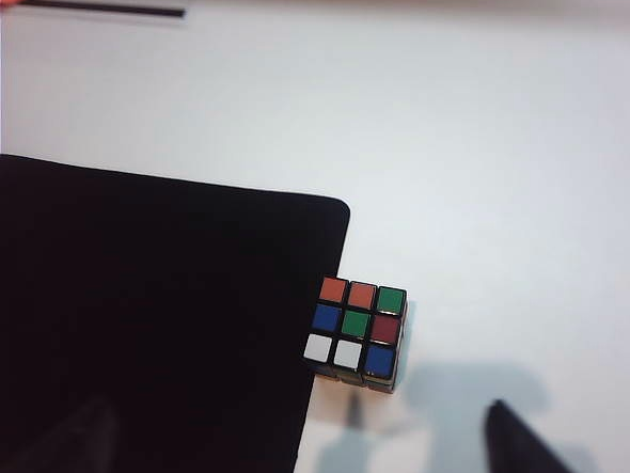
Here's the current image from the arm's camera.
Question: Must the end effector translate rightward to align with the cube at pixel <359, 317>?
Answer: Yes.

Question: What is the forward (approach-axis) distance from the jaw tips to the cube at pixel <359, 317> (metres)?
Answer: 0.170

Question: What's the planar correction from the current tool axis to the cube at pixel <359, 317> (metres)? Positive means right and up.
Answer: (0.013, -0.127)

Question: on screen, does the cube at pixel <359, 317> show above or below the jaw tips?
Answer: Above.

